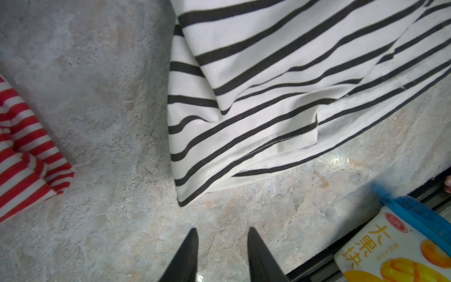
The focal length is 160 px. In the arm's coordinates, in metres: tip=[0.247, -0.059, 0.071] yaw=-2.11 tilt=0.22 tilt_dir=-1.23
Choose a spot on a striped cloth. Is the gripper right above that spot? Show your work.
Striped cloth: pixel (36, 172)
Where the gripper would land: (212, 180)
Offset right in the image ~ -0.124 m
Offset up in the image ~ 0.027 m
Image right, in the arm's axes = (cos(yaw), sin(yaw)) = (cos(-2.11), sin(-2.11)) = (-0.513, -0.858)
Image up, in the arm's axes = (-sin(yaw), cos(yaw)) = (0.858, -0.513)
Move = offset right * image right + offset up * image up = -0.124 * (-0.513, -0.858) + 0.027 * (0.858, -0.513) = (0.087, 0.093) m
Goal = tip + move = (0.247, -0.059) + (0.087, 0.093) = (0.334, 0.034) m
Length of the move = sqrt(0.087**2 + 0.093**2) = 0.127 m
Lined up (within 0.02 m)? 0.127 >= 0.02, so no
